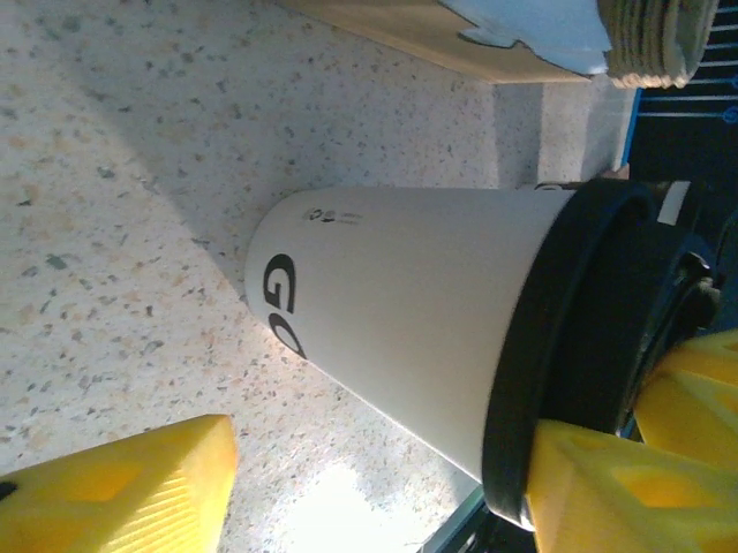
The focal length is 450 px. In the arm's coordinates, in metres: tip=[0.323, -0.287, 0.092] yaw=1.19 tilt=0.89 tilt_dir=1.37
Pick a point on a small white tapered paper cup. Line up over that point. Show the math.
Small white tapered paper cup: pixel (404, 311)
Going straight down, the gripper lands at: (175, 327)
Offset right in the image ~ 0.017 m
Offset up in the image ~ 0.022 m
Image right, in the arm's axes = (cos(yaw), sin(yaw)) = (cos(1.19), sin(1.19)) = (0.372, 0.928)
Image up, in the arm's axes = (-sin(yaw), cos(yaw)) = (-0.928, 0.372)
Move = offset right * image right + offset up * image up = 0.017 * (0.372, 0.928) + 0.022 * (-0.928, 0.372) = (-0.014, 0.024) m
Target = tip + move = (0.323, -0.287) + (-0.014, 0.024) = (0.309, -0.263) m
Length of the move = sqrt((-0.014)**2 + 0.024**2) = 0.028 m
Lined up already (within 0.02 m)? 0.028 >= 0.02, so no
